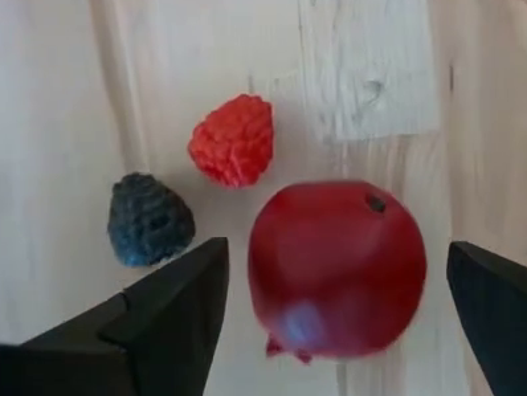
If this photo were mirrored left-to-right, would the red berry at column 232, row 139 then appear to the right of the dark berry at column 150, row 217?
No
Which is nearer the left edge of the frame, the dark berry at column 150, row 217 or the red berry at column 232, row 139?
The dark berry
